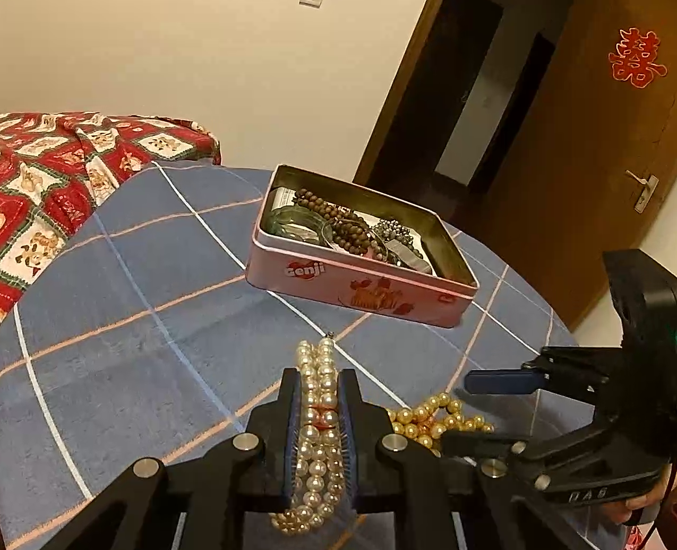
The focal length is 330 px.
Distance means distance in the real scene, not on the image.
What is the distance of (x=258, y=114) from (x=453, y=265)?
123.9cm

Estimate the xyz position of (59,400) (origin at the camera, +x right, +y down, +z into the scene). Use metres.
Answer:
(-0.141, 0.062, 0.111)

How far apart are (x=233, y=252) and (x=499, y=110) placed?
329.4 cm

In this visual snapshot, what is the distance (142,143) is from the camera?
15.05 inches

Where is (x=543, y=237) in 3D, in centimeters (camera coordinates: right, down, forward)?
(91.2, -17.7, 123.8)

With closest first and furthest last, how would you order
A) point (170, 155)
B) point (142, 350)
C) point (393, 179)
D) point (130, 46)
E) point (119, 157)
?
point (142, 350)
point (119, 157)
point (170, 155)
point (130, 46)
point (393, 179)

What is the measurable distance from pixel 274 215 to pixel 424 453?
263 millimetres

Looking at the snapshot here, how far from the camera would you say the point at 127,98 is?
1099mm

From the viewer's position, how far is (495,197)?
165.9cm

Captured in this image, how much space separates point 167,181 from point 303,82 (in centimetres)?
113.1

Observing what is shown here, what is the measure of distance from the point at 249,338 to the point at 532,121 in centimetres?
183.2

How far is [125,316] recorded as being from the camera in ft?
0.566

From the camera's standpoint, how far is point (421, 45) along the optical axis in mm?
1088

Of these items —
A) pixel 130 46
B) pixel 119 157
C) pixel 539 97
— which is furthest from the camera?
pixel 539 97

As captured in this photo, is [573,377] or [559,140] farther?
[559,140]

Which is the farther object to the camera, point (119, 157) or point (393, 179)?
point (393, 179)

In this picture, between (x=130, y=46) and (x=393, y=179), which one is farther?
(x=393, y=179)

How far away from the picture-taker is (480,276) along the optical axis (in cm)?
38.7

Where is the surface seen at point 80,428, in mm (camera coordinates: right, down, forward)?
(-124, 73, 108)

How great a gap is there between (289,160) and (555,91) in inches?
55.72

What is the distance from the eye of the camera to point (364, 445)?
2.99 inches

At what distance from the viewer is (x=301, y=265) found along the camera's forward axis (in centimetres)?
23.5

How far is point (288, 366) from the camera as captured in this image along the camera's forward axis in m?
0.198
